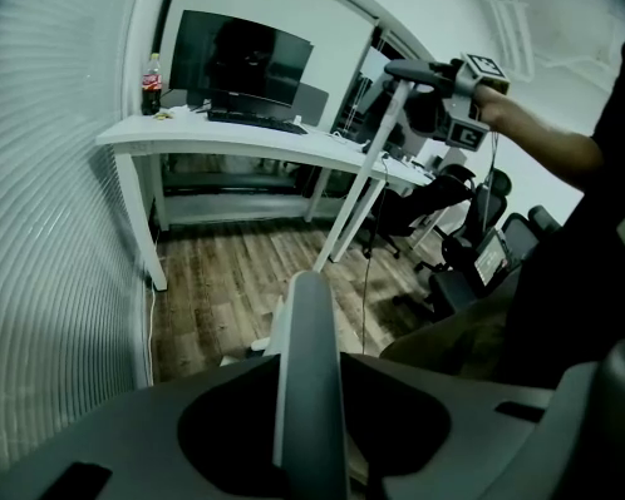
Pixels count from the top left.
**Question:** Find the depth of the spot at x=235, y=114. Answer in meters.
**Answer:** 0.70 m.

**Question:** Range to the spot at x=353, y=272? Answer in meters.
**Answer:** 1.39 m.

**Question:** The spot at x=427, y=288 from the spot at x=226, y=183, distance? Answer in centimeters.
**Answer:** 205 cm.

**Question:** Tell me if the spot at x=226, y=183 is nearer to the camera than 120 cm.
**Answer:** No.

